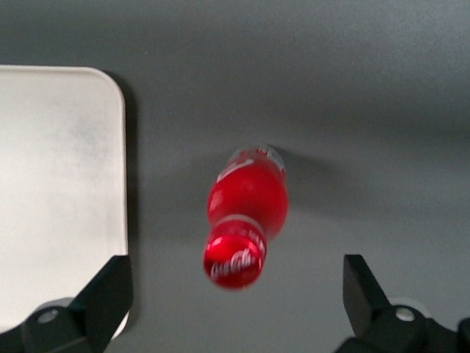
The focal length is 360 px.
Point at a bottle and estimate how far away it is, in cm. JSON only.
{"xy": [246, 207], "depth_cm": 19.2}
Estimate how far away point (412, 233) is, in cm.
33.4
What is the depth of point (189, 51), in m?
0.32
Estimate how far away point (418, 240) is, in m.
0.33
